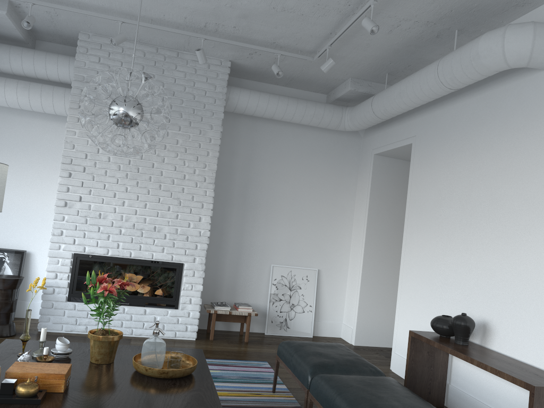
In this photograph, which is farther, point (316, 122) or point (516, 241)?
point (316, 122)

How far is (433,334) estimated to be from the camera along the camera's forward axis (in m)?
3.90

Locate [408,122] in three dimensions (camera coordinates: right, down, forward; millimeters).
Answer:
(1531, -907, 5274)

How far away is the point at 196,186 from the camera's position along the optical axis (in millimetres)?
5343

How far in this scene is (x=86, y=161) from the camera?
506 centimetres

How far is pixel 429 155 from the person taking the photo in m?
4.78

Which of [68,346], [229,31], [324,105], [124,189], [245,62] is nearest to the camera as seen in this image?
[68,346]

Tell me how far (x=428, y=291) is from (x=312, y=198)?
7.28 feet

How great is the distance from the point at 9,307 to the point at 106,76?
2570 mm

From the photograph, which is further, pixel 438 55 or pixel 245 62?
pixel 245 62

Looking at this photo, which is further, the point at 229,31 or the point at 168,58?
the point at 168,58

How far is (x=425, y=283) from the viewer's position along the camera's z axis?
4.56 metres

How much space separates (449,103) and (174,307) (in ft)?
11.7

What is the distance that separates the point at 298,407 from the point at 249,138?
3.51 metres

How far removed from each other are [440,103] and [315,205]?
2186mm

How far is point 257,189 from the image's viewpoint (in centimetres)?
610

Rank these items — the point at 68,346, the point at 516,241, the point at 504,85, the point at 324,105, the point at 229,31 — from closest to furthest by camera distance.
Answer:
the point at 68,346 < the point at 516,241 < the point at 504,85 < the point at 229,31 < the point at 324,105

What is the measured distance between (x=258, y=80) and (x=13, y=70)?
2.81m

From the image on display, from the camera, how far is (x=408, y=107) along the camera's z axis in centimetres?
471

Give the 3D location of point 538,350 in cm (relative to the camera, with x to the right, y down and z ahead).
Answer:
(179, 98, 317)

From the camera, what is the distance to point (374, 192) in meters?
6.06

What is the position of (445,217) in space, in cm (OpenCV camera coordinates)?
(162, 12, 437)

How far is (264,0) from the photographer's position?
394 cm
